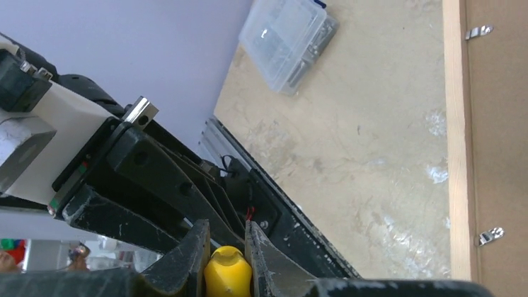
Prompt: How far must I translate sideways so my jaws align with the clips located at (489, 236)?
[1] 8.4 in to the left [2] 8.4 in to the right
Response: 2

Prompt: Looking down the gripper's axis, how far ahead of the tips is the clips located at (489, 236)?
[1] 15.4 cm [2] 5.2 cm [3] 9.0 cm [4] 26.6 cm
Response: 2

